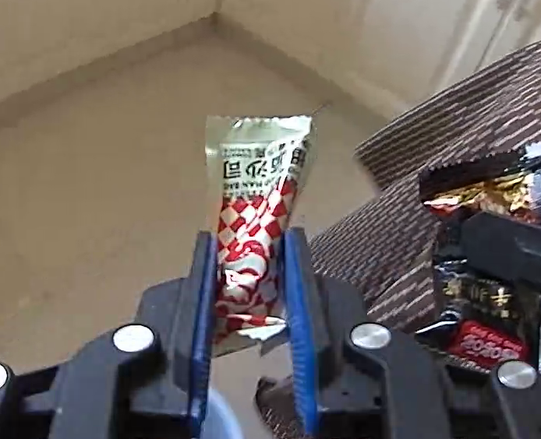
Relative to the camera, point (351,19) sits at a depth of 45.6 in.
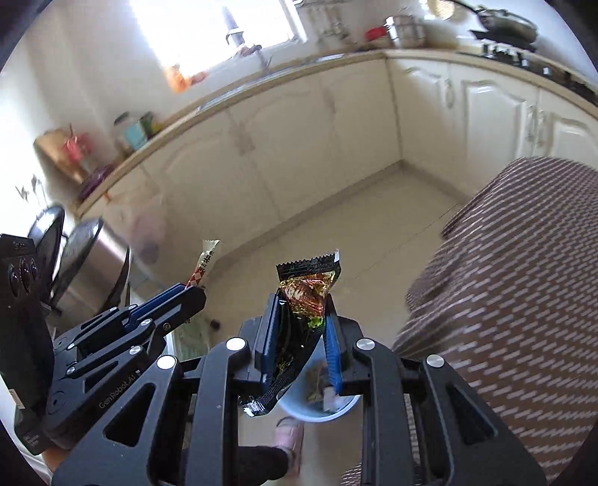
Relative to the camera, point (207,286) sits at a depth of 47.1 in.
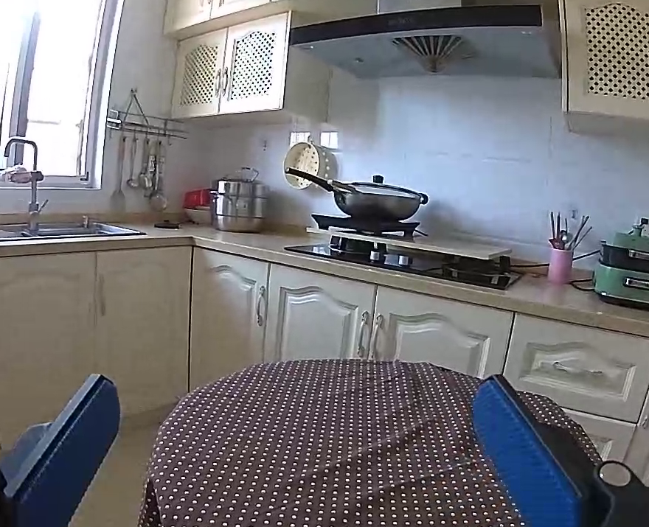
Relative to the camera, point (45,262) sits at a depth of 47.8 in.
